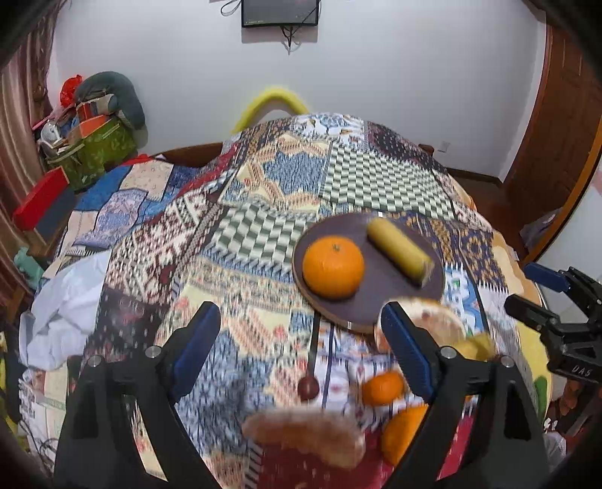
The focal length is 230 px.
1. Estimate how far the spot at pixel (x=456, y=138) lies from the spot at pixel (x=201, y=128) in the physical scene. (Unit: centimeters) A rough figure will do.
183 centimeters
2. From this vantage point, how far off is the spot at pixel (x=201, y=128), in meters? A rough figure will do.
1.24 meters
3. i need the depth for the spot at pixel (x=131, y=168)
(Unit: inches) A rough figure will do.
28 inches
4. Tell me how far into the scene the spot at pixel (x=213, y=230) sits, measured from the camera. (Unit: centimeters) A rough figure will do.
30 centimeters
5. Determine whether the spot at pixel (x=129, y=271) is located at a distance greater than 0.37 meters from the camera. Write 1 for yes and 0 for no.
0
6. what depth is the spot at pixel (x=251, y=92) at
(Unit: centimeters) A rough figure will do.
111 centimeters
